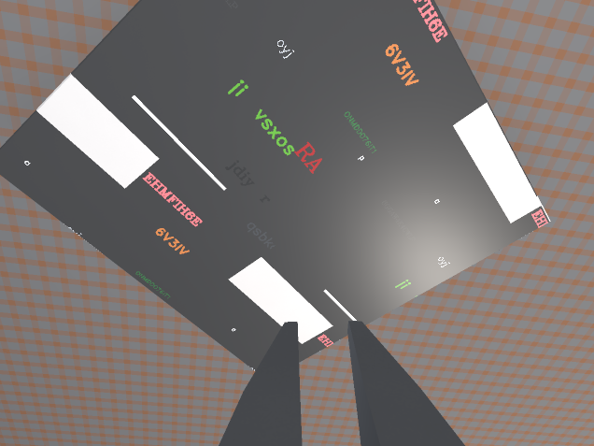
Prompt: I want to know how far pixel (193,77) is from the camera. Report lengths in inches. Reply in plain English.
Response: The z-distance from the camera to pixel (193,77) is 7.7 inches.

Prompt: how far away is pixel (38,222) from the camera in this shot
Report lengths in inches. Reply in plain English.
Response: Measured from the camera, pixel (38,222) is 10.9 inches away.

Prompt: How much distance lies between pixel (443,201) and the box @ (277,162), point to point? Report lengths in inches. Reply in plain English.
Response: As the crow flies, pixel (443,201) to the box @ (277,162) is 4.0 inches.

Prompt: camera to the box @ (277,162) distance pls
Report lengths in inches. Reply in plain English.
Response: The box @ (277,162) appears at a camera distance of 8.7 inches.

Prompt: Range to pixel (252,74)? Report lengths in inches. Reply in plain English.
Response: The estimated depth of pixel (252,74) from the camera is 7.7 inches.

Prompt: What's the depth to pixel (216,264)? Report lengths in inches. Reply in plain English.
Response: In this image, the depth of pixel (216,264) is roughly 10.0 inches.

Prompt: Tell me the distance between the camera and pixel (304,333). Report lengths in inches. Reply in plain English.
Response: Pixel (304,333) has a depth from the camera of 11.4 inches.

